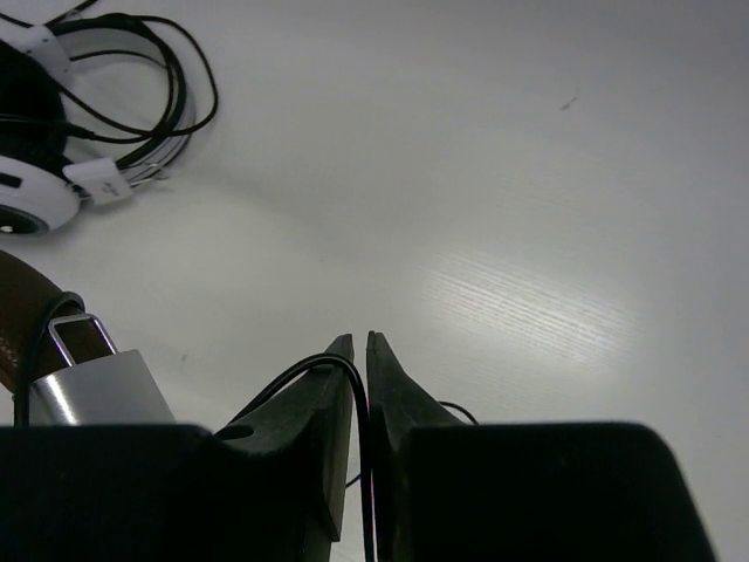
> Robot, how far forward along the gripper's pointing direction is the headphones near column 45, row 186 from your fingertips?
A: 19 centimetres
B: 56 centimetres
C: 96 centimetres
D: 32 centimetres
A: 19 centimetres
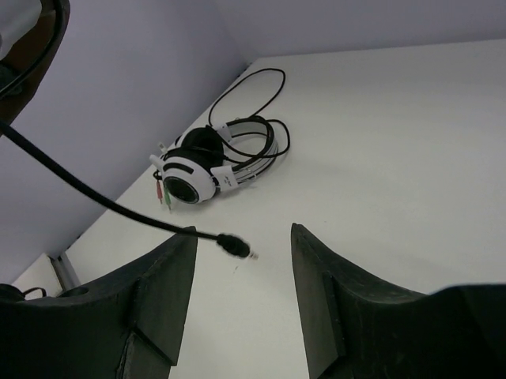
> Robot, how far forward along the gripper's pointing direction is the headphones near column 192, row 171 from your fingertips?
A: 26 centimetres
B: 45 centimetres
A: 26 centimetres
